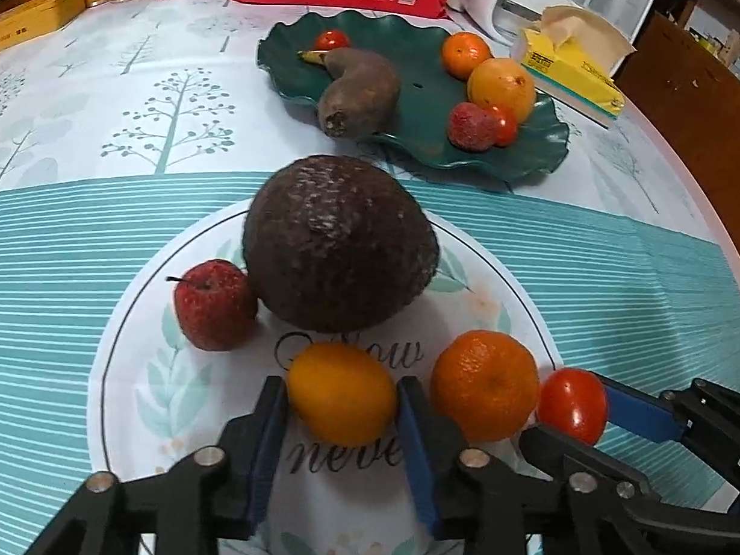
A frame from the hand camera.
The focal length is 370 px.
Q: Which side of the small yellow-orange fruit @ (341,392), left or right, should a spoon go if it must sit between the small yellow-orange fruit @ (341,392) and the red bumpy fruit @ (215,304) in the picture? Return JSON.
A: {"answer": "left"}
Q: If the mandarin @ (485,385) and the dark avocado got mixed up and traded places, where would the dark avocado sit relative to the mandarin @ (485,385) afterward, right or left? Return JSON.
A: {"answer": "right"}
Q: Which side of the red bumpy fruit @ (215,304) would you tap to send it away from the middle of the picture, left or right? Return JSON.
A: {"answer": "right"}
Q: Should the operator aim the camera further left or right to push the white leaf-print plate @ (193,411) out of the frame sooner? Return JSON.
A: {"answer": "right"}
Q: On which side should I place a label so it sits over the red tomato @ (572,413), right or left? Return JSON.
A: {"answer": "right"}
